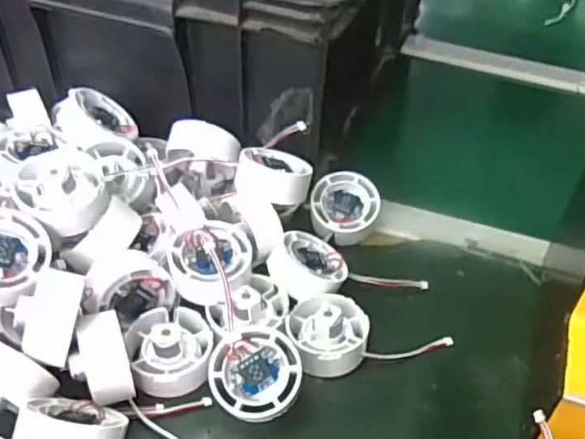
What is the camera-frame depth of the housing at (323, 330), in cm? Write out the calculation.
Edge pixels: (328, 294), (328, 378)
Actual size across the line of sight ≈ 5.6 cm
Apparent size = 378 - 294 = 84 px
Focal length ≈ 630 px
Distance = focal length × actual size / apparent size = 630 × 5.6 / 84 = 42.0 cm
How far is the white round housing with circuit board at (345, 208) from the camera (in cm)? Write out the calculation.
Edge pixels: (345, 170), (345, 246)
Actual size across the line of sight ≈ 6.0 cm
Apparent size = 246 - 170 = 76 px
Distance = focal length × actual size / apparent size = 630 × 6.0 / 76 = 49.7 cm
